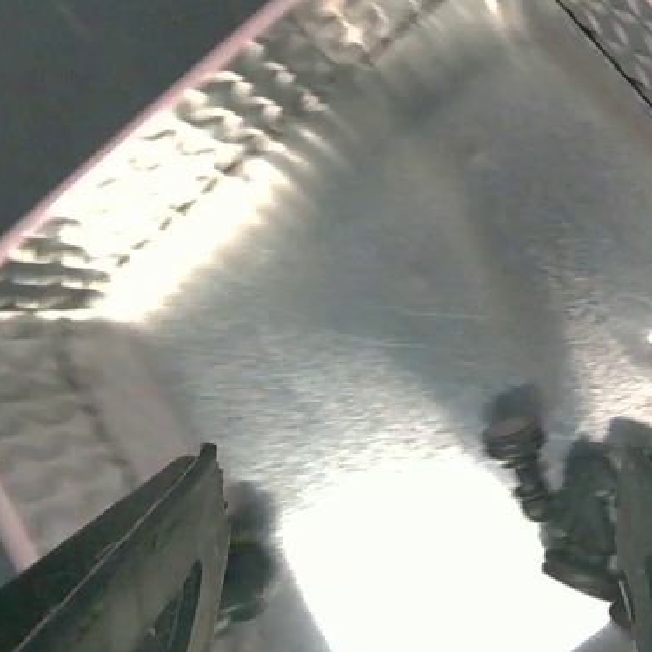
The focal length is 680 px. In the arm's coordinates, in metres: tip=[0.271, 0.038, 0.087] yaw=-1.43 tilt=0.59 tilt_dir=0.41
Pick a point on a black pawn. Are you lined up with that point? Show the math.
Black pawn: pixel (515, 440)
Where the gripper would land: (474, 417)
Gap right in the picture ≈ 0.010 m
Gap up in the picture ≈ -0.005 m
Picture right, in the arm's axes = (cos(yaw), sin(yaw)) = (cos(-1.43), sin(-1.43)) = (0.140, -0.990)
Picture up, in the arm's axes = (-sin(yaw), cos(yaw)) = (0.990, 0.140)
Move = gap right × picture right + gap up × picture up = 0.010 × (0.140, -0.990) + (-0.005) × (0.990, 0.140) = (-0.004, -0.011) m
Target = tip + move = (0.271, 0.038) + (-0.004, -0.011) = (0.267, 0.027) m
Length of the move = √((-0.004)² + (-0.011)²) = 0.012 m
Lined up (within 0.02 m)? 0.012 < 0.02, so yes
